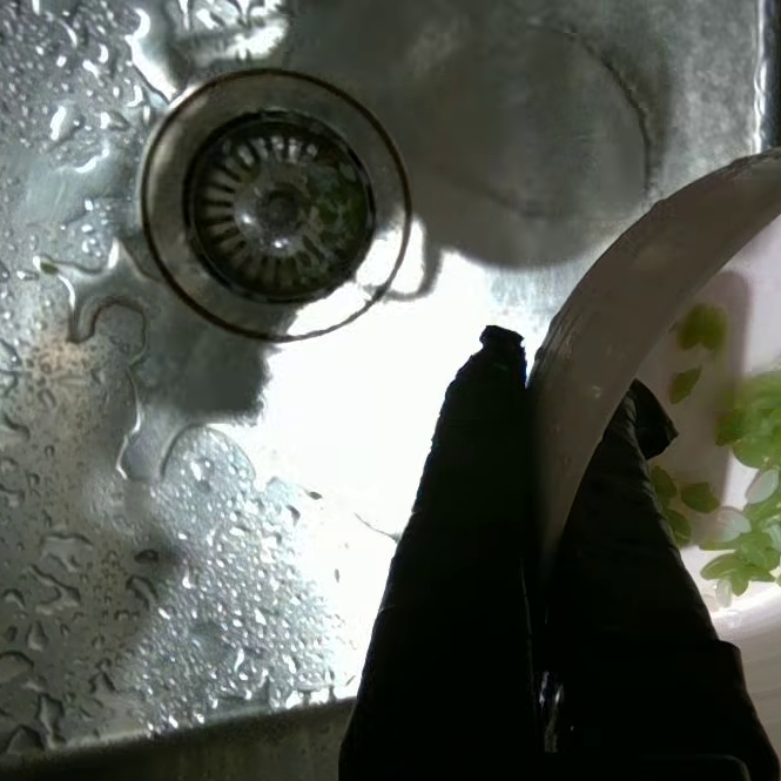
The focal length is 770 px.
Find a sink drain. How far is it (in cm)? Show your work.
Pixel: (276, 193)
Opposite edges: (274, 71), (274, 339)
Size in pixels = 339 - 71 = 268 px
True size ≈ 11.9 cm
Depth = focal length × true size / size in pixels = 770 × 11.9 / 268 = 34.2 cm
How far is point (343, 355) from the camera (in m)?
0.38
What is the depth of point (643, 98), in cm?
36.1
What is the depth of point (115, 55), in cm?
31.2
